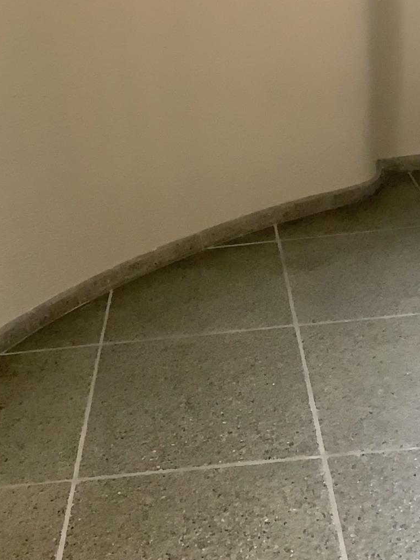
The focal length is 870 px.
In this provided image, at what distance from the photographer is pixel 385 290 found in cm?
312

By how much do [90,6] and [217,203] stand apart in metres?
0.96

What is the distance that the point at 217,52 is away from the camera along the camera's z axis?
3390mm

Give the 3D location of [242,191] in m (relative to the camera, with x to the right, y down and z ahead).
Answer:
(0.14, -0.37, 3.67)

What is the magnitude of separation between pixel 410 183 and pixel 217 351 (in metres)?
1.68

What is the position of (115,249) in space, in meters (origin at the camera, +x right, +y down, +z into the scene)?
(-0.36, -0.12, 3.37)

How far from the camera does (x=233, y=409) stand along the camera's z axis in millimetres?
2554

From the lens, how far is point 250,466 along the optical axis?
2.31 meters

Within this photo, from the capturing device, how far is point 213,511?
7.07 ft

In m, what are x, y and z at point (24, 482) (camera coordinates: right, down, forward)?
(-0.50, 0.55, 2.34)

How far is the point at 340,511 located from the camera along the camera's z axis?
2.10 metres

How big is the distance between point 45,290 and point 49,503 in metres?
1.07

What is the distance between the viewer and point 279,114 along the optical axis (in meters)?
3.62

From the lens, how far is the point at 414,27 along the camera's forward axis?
389 cm

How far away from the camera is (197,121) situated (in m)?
3.44
